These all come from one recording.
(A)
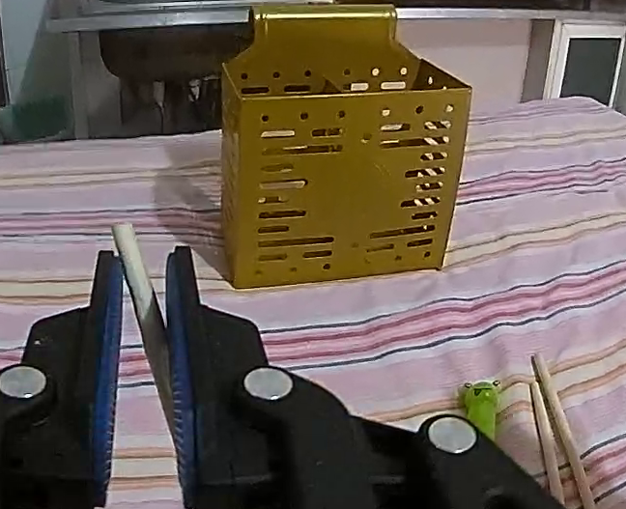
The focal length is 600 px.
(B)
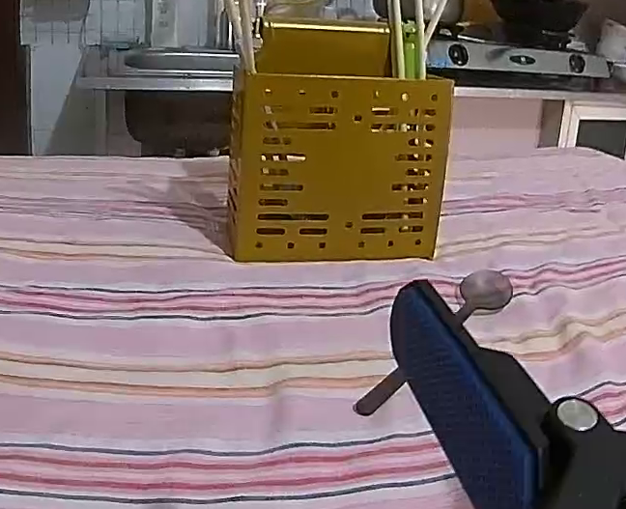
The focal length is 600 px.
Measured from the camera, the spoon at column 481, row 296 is 0.377 metres away.
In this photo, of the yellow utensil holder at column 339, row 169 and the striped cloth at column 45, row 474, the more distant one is the yellow utensil holder.
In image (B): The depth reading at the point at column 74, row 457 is 0.218 metres.
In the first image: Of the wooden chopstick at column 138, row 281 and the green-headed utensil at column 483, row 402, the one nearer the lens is the wooden chopstick.
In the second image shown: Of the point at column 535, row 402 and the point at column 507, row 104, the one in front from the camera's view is the point at column 535, row 402.
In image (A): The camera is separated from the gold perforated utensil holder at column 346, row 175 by 0.360 metres.
